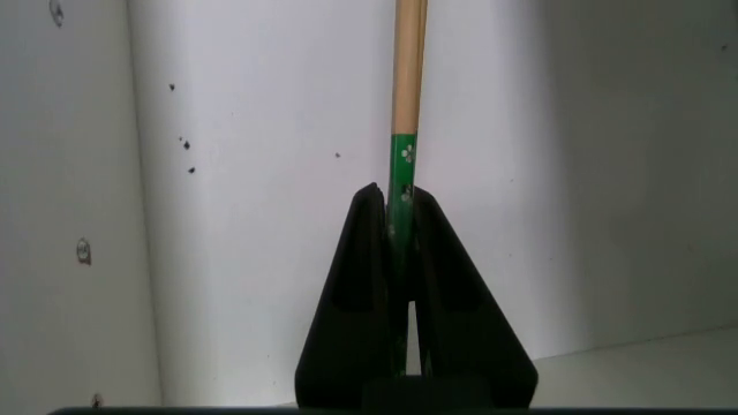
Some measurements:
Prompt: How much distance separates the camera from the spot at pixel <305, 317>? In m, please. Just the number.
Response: 0.219

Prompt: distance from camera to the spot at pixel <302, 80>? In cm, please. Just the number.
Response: 22.9

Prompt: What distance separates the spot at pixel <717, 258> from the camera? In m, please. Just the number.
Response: 0.245

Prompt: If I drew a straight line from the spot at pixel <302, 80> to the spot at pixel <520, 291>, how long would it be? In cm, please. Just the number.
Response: 18.7

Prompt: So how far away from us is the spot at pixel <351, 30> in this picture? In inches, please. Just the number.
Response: 9.2

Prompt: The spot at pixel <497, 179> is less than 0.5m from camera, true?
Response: yes

